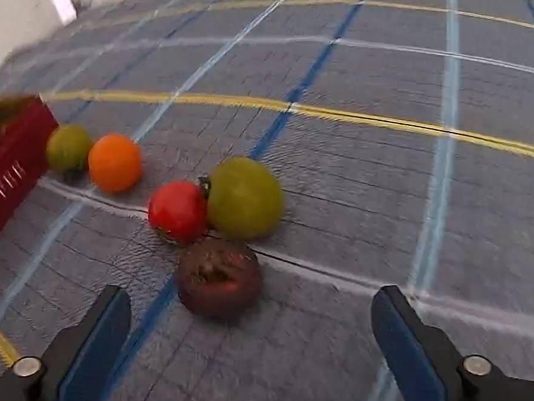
Question: Is it the small red tomato located at (177, 207) or the dark brown round fruit located at (217, 272) that's closer to the camera?
Answer: The dark brown round fruit.

Question: Verify: width of the dark brown round fruit located at (217, 272) > 8 centimetres?
Answer: No.

Question: Depth of the orange fruit located at (113, 155) from the viewer in cm?
Answer: 20.4 centimetres.

Question: How far does the camera sit from the green tomato located at (244, 207) in cm?
Answer: 15.5 centimetres.

